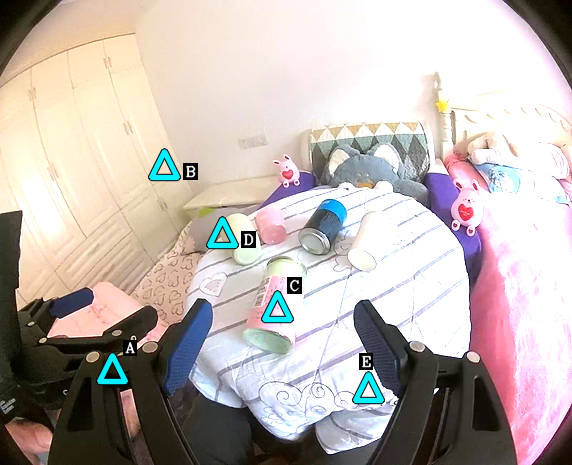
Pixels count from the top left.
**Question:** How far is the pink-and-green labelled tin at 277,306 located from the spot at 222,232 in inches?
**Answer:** Approx. 10.4 in.

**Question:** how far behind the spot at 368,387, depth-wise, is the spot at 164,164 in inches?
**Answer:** Approx. 64.4 in.

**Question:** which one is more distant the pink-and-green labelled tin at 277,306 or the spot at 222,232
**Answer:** The spot at 222,232.

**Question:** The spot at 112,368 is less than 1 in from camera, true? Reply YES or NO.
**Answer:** NO.

